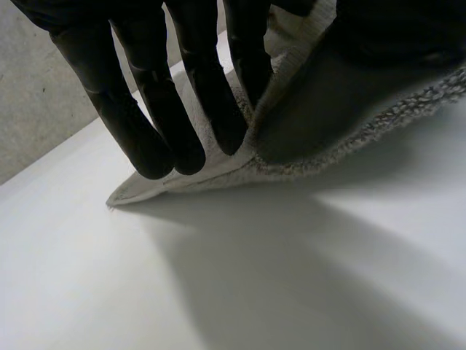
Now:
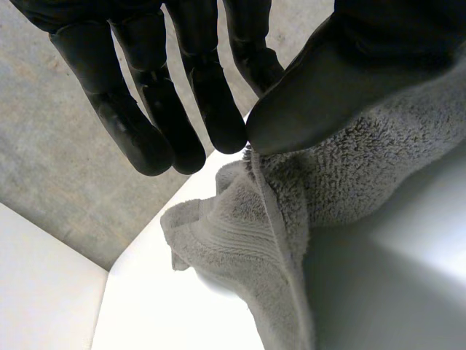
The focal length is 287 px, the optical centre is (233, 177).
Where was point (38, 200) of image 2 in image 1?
out of view
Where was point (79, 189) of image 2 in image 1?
out of view
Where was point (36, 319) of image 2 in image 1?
out of view
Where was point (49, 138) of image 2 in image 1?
out of view
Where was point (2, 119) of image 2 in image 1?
out of view
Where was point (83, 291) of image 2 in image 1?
out of view
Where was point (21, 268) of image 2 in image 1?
out of view
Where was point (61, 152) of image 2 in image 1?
out of view
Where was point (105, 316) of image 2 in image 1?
out of view
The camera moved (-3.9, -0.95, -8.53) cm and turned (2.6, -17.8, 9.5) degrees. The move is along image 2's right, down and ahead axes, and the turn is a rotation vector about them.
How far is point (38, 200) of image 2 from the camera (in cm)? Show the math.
In image 1: out of view, so can't triangulate
Estimated depth ≈ 67.9 cm
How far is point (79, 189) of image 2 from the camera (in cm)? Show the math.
In image 1: out of view, so can't triangulate
Estimated depth ≈ 70.0 cm
